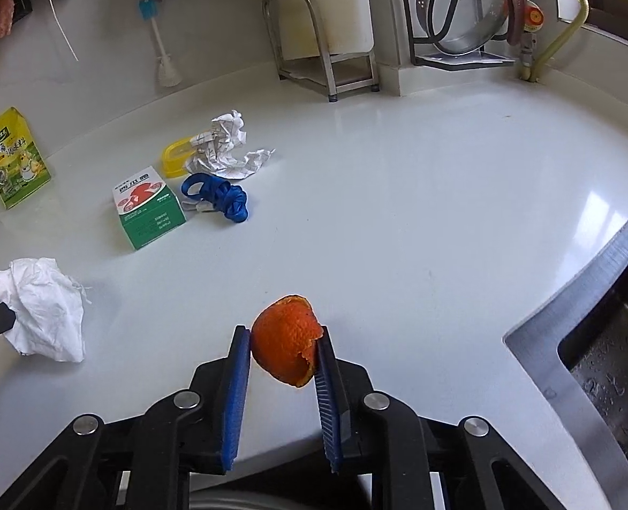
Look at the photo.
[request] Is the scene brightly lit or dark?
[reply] Brightly lit
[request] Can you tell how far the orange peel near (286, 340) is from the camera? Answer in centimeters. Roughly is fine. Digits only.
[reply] 10
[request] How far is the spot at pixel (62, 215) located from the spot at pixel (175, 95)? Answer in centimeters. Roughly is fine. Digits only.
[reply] 31
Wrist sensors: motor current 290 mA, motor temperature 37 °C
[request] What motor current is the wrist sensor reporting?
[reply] 290 mA
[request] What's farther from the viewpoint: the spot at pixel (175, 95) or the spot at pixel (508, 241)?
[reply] spot at pixel (175, 95)
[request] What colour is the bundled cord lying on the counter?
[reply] Blue
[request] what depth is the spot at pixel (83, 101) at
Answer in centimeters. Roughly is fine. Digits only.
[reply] 44
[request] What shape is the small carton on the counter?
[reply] It is a rectangular box.
